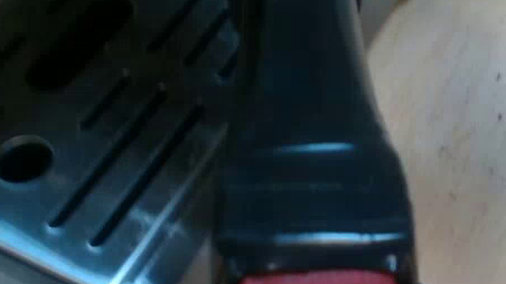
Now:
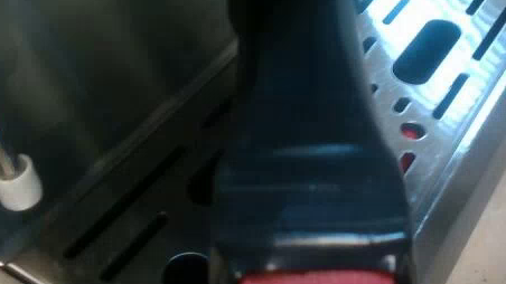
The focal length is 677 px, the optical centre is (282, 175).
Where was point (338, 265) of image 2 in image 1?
moved
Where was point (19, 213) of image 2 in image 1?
out of view
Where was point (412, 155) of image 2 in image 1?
hidden
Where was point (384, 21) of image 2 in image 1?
out of view
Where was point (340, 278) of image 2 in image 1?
moved
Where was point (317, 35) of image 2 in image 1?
moved
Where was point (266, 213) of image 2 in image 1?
moved
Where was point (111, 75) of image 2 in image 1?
out of view
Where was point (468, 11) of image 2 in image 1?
out of view
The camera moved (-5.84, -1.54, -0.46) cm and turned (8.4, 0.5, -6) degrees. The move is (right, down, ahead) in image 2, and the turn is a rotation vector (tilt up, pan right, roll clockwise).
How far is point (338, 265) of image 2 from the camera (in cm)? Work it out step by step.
Same point in image 1: it moved, so can't triangulate
Estimated depth ≈ 8.5 cm
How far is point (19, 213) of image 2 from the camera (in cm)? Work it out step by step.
Same point in image 1: out of view, so can't triangulate
Estimated depth ≈ 23.6 cm
